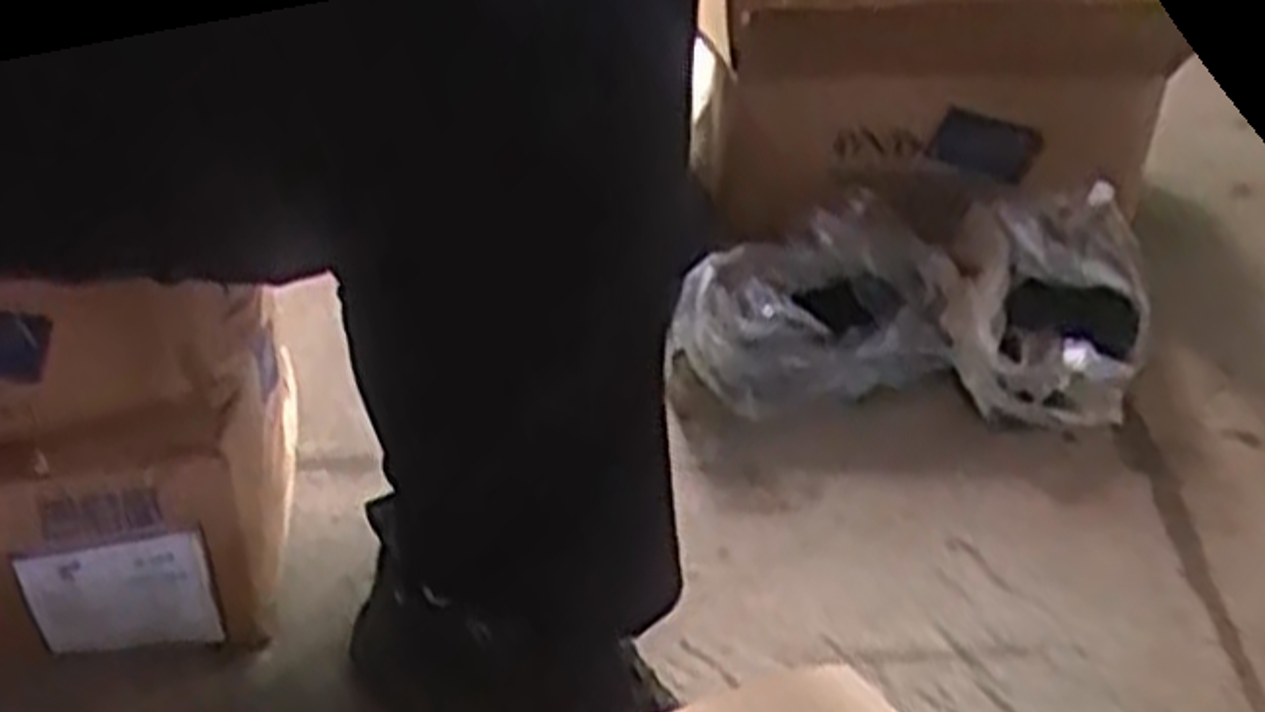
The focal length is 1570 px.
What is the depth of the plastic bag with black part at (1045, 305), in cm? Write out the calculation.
Opposite edges: (1047, 193), (1047, 428)
Physical span ≈ 16.5 cm
Span in the image = 428 − 193 = 235 px
Depth = focal length × physical span ÷ span in the image = 1570 × 16.5 ÷ 235 = 110.2 cm
